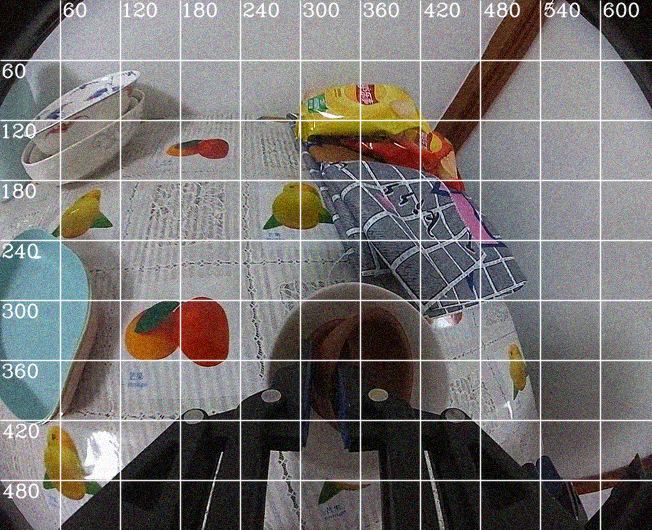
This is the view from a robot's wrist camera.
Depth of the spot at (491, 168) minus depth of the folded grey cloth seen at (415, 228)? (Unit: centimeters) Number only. 14.3
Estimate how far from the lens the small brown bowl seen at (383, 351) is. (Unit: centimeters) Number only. 13.0
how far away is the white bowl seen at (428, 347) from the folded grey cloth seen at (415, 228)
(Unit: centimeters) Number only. 14.1
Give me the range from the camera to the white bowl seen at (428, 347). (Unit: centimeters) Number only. 16.0
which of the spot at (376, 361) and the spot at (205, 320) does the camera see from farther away spot at (205, 320)
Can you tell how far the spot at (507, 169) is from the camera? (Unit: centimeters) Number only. 36.0
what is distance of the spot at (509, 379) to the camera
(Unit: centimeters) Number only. 22.8
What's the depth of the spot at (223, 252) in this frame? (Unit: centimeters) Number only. 20.4
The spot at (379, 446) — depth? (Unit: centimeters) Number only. 6.2
